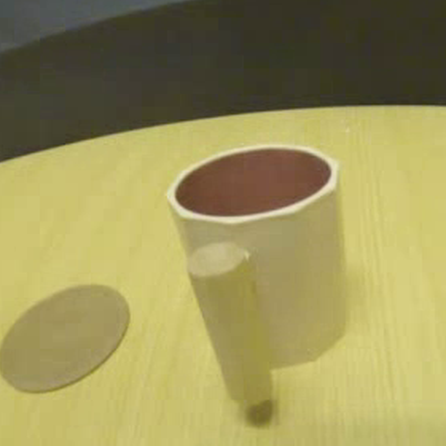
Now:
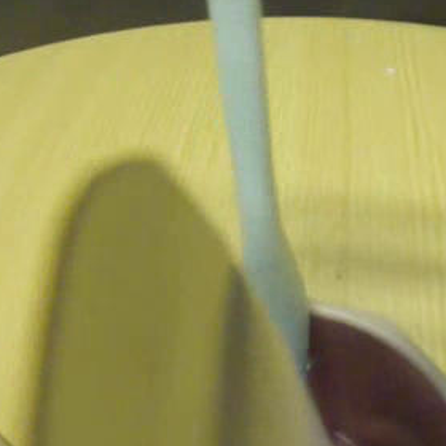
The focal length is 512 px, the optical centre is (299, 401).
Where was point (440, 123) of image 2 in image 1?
[375, 152]
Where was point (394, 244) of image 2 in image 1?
[346, 198]
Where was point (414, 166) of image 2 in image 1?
[359, 170]
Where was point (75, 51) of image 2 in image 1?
[155, 136]
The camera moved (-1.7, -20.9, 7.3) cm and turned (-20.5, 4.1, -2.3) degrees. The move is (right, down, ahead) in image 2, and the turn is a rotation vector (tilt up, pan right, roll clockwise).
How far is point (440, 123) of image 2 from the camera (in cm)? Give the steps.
Same point in image 1: (375, 152)
Lens distortion: too large to triangulate
Estimated depth ≈ 21.6 cm
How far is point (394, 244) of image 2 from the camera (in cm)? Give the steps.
Same point in image 1: (346, 198)
Lens distortion: too large to triangulate
Estimated depth ≈ 19.8 cm
